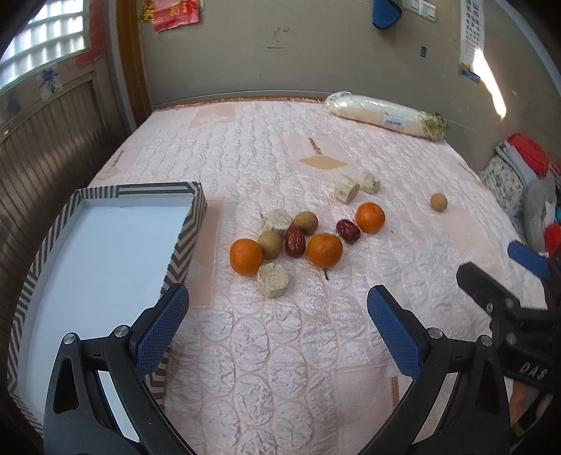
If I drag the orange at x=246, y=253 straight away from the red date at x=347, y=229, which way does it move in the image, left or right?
left
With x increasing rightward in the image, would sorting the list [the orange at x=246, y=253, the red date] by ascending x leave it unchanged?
yes
